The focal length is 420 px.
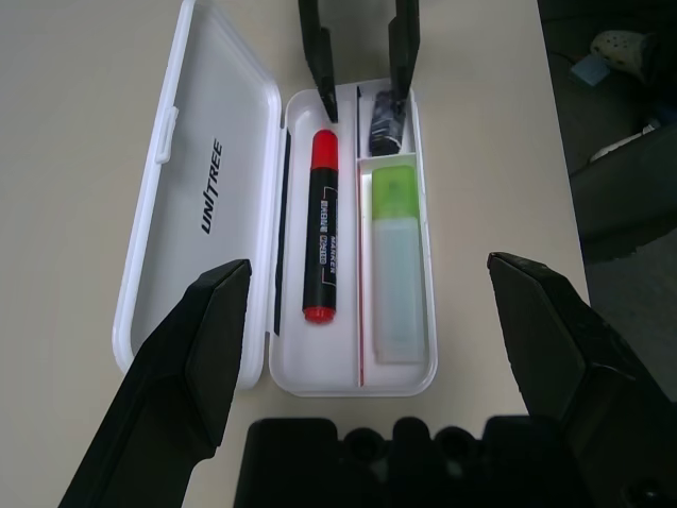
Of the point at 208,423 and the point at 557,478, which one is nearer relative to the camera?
the point at 557,478

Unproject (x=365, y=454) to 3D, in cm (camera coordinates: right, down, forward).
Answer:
(0.4, 3.1, 6.5)

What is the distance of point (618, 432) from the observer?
0.072 metres

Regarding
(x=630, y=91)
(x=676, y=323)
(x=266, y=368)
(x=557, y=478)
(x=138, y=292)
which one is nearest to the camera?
(x=557, y=478)

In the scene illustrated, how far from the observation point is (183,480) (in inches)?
3.32

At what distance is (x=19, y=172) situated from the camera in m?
0.320

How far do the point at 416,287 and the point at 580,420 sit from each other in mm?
149

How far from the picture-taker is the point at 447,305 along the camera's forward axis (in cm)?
22.5

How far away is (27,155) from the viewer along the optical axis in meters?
0.325

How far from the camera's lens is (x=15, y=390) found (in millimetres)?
250

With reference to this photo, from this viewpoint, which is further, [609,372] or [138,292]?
[138,292]

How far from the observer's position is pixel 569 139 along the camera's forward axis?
1041 mm

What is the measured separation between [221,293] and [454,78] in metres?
0.248

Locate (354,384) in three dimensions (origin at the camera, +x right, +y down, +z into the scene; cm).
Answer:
(0.8, 6.7, 21.7)

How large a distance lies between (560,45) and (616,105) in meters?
0.238

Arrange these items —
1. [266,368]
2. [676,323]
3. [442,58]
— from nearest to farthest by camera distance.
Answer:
[266,368] < [442,58] < [676,323]

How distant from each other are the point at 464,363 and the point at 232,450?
12.7cm

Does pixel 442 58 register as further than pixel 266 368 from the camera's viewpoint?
Yes

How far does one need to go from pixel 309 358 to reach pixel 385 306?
49 millimetres

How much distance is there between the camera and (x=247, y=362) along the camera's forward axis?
0.214 m

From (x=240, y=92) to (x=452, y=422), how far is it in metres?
0.214

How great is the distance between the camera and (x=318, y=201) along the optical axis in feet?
0.813

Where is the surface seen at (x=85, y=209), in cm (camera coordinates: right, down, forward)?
(-17.8, -3.1, 29.5)
